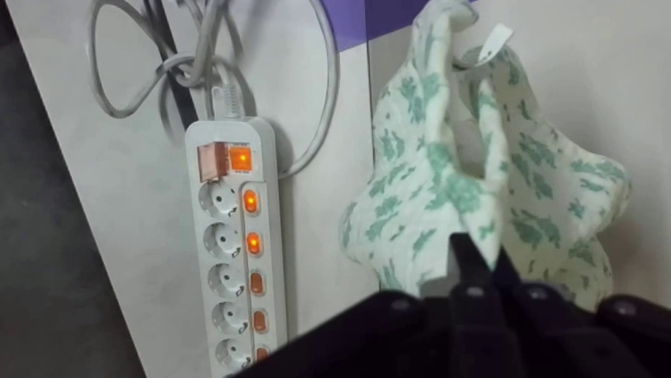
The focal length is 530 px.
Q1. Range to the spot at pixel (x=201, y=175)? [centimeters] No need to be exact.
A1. 50 cm

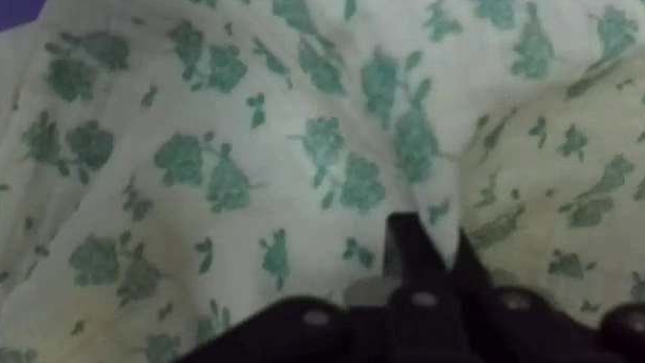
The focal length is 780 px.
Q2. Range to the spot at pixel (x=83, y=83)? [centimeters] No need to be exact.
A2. 19 cm

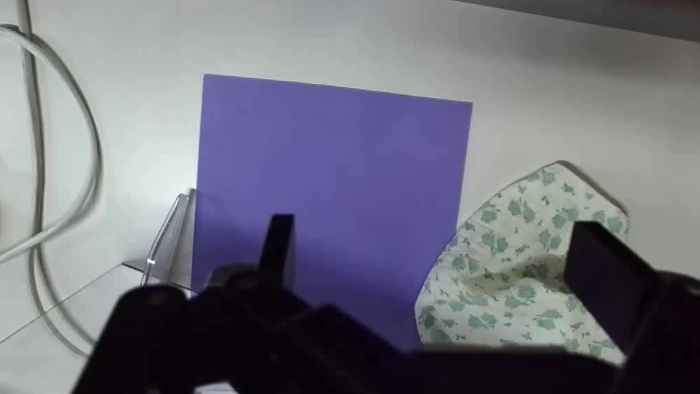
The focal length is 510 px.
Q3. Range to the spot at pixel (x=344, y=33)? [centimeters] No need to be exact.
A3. 46 cm

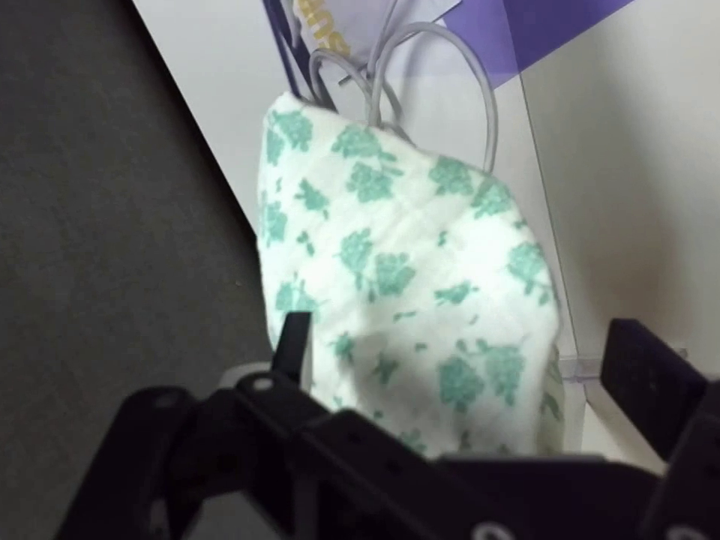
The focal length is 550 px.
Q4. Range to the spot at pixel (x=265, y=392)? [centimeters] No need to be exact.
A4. 11 cm

